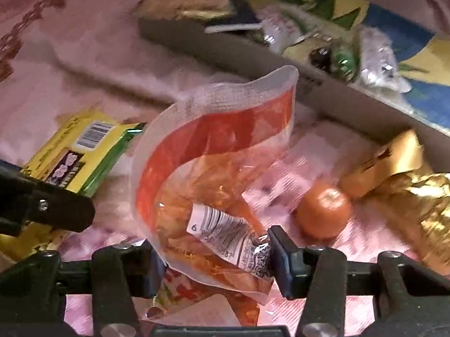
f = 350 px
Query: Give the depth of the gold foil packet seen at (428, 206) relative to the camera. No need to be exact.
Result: approx. 0.20 m
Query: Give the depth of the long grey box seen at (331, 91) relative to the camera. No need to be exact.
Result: approx. 0.25 m
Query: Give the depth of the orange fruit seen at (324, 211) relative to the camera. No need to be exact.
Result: approx. 0.20 m
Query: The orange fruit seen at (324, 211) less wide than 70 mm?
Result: yes
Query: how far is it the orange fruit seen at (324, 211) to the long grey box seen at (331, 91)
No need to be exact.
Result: approx. 0.10 m
